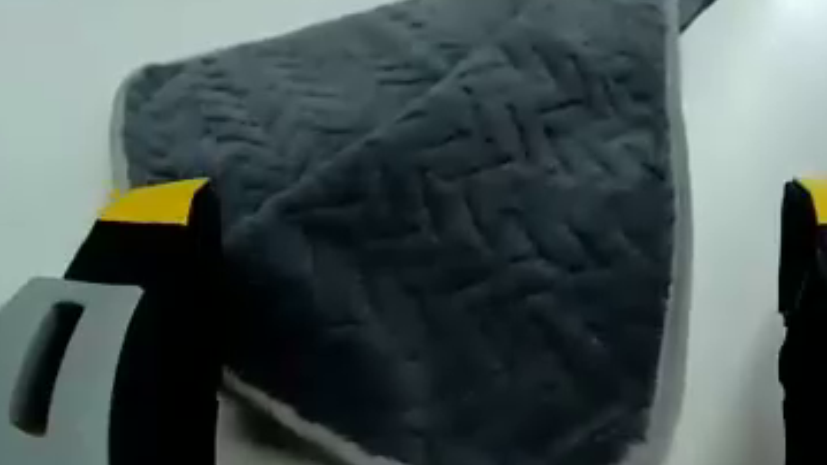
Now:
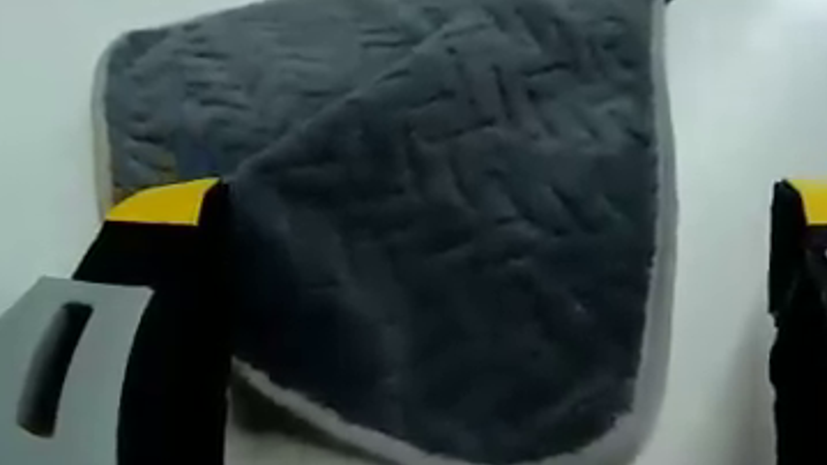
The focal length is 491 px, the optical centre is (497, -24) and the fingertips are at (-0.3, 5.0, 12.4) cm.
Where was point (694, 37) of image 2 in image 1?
[708, 65]
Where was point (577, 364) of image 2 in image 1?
[593, 397]
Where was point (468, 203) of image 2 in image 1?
[485, 242]
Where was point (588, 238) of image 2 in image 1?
[604, 273]
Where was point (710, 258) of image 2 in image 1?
[724, 283]
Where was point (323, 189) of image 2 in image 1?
[342, 228]
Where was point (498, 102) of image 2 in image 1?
[515, 139]
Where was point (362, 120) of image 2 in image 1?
[381, 162]
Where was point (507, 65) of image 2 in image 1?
[522, 103]
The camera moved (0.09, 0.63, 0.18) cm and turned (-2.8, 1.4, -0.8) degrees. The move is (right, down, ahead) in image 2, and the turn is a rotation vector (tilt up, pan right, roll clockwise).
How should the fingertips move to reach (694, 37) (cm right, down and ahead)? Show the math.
Same point in image 1: (708, 65)
Lens distortion: too large to triangulate
Depth ≈ 28.3 cm
Right of the camera ≈ 12.1 cm
Down from the camera ≈ 3.8 cm
From the fingertips = (right, down, depth) - fingertips = (12.1, 3.8, 28.3) - (-0.3, 5.0, 12.4) = (12.4, -1.2, 15.9) cm
Would closing now pinch that exact spot? no
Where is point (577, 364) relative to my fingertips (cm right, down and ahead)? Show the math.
Same point in image 1: (593, 397)
Lens distortion: too large to triangulate
Depth ≈ 9.6 cm
Right of the camera ≈ 2.1 cm
Down from the camera ≈ 10.1 cm
From the fingertips = (right, down, depth) - fingertips = (2.1, 10.1, 9.6) - (-0.3, 5.0, 12.4) = (2.4, 5.1, -2.8) cm
Would closing now pinch that exact spot? no
